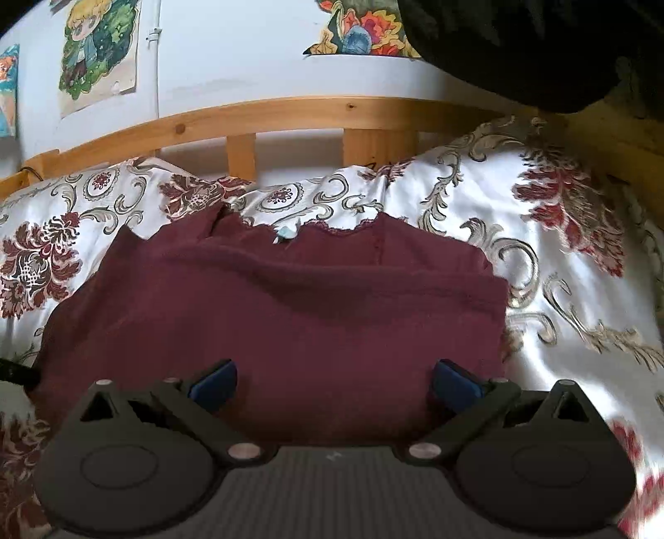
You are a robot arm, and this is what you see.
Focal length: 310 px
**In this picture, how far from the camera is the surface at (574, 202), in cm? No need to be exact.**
The camera is 24 cm from the surface at (574, 202).

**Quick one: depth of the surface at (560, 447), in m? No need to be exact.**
Around 0.05 m.

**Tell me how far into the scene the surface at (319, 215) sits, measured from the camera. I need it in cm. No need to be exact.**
36 cm from the camera.

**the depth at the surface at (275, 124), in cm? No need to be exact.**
Somewhere near 43 cm.

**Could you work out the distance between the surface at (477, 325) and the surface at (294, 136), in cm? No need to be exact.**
~42 cm

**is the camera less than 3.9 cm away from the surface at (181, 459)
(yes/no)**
no

